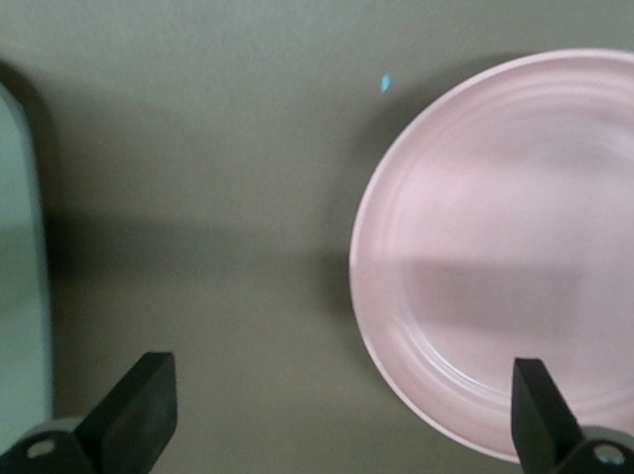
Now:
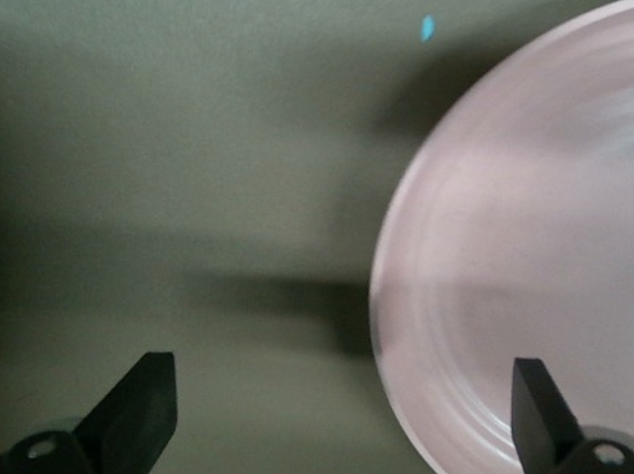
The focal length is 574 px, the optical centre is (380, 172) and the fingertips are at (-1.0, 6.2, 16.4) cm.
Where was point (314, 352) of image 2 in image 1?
[313, 314]
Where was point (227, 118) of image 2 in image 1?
[250, 148]
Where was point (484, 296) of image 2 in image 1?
[435, 272]
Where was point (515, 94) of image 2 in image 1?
[445, 126]
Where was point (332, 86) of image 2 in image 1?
[321, 124]
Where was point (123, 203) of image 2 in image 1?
[178, 209]
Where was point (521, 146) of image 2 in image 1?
[453, 162]
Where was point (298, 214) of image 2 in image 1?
[299, 214]
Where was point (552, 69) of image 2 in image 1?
[468, 108]
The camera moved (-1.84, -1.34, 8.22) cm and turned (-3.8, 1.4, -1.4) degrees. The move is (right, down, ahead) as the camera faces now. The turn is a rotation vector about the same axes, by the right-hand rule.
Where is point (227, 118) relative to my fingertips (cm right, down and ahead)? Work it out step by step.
Same point in image 1: (250, 148)
Lens distortion: small
Without the rotation = (250, 148) rotated by (3.8, -1.4, 1.4) degrees = (236, 106)
Shift in y = 106 - 118 = -12 px
Pixels from centre = 106 - 172 = -66 px
Depth = (focal length × move down - pixels from centre × move ahead) / shift = (574 × (-1.34) - (-66) × 8.22) / (-12) = (-769.16 - (-542.52)) / (-12) = -226.64 / (-12) = 18.9 cm
Right of the camera = (x - centre x) × depth / focal length = (227 - 380) × 18.9 / 574 = -5.0 cm
Down from the camera = (y - centre y) × depth / focal length = (118 - 172) × 18.9 / 574 = -1.8 cm
From the fingertips = (right, down, depth) - fingertips = (-5.0, -1.8, 18.9) - (-1.0, 6.2, 16.4) = (-4.0, -8.0, 2.5) cm
Between the fingers? no
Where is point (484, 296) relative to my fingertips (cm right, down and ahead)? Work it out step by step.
Same point in image 1: (435, 272)
Lens distortion: small
Without the rotation = (435, 272) rotated by (3.8, -1.4, 1.4) degrees = (418, 234)
Shift in x = 418 - 484 = -66 px
Pixels from centre = 418 - 380 = 38 px
Depth = (focal length × move right - pixels from centre × move ahead) / shift = (574 × (-1.84) - 38 × 8.22) / (-66) = (-1056.16 - 312.36) / (-66) = -1368.52 / (-66) = 20.7 cm
Right of the camera = (x - centre x) × depth / focal length = (484 - 380) × 20.7 / 574 = 3.8 cm
Down from the camera = (y - centre y) × depth / focal length = (296 - 172) × 20.7 / 574 = 4.5 cm
From the fingertips = (right, down, depth) - fingertips = (3.8, 4.5, 20.7) - (-1.0, 6.2, 16.4) = (4.8, -1.7, 4.3) cm
Between the fingers? no
